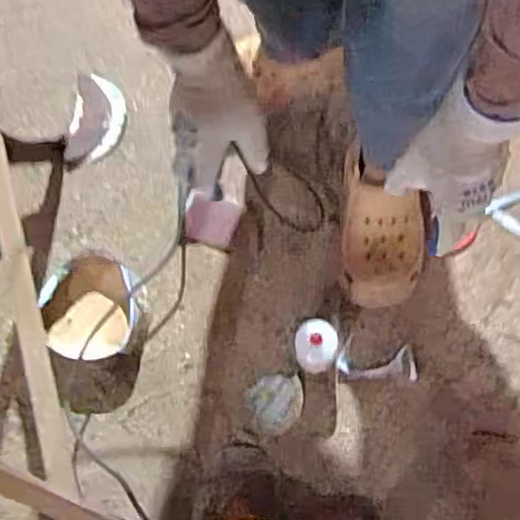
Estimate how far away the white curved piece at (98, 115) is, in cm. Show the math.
Edge pixels: (91, 72), (70, 170)
Actual size ≈ 15.9 cm
Apparent size = sqrt((91 - 70)^2 + (170 - 72)^2) = 100 px
Focal length ≈ 650 px
Depth = focal length * actual size / apparent size = 650 * 15.9 / 100 = 103.3 cm
